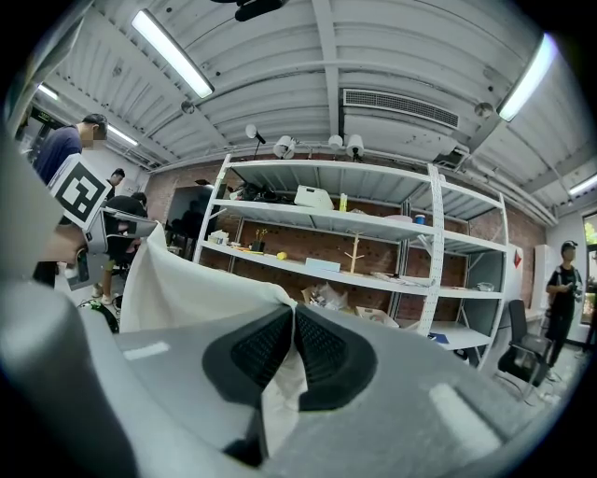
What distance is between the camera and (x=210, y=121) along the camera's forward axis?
67.72 inches

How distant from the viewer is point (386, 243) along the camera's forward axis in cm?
140.4

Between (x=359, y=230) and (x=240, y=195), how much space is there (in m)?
1.172

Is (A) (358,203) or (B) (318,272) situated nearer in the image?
(B) (318,272)

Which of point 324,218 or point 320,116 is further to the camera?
point 320,116

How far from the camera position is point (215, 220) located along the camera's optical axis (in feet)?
4.594

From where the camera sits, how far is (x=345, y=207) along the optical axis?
112.5 centimetres

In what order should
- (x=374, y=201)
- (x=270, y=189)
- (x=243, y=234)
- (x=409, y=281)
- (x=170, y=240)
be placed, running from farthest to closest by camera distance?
(x=170, y=240) > (x=243, y=234) > (x=374, y=201) > (x=270, y=189) > (x=409, y=281)

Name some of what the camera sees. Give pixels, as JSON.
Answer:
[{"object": "cloth", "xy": [191, 289]}]

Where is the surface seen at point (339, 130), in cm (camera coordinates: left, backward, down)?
(-55.2, -148.5, -133.2)

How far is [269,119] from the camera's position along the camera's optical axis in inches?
65.16

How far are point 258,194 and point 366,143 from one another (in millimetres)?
1426

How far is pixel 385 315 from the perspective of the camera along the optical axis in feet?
3.030

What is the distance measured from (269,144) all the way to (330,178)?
1.271 m

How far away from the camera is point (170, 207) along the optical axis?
5.788 ft

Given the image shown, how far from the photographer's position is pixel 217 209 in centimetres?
142.1

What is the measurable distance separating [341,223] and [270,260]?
2.186ft

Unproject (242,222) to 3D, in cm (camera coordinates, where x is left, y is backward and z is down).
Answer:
(69.6, -181.1, -18.0)
